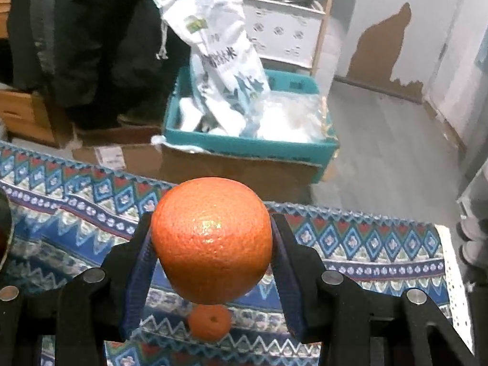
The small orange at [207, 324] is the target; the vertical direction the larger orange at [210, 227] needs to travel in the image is down.
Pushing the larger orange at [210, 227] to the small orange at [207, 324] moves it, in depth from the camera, farther
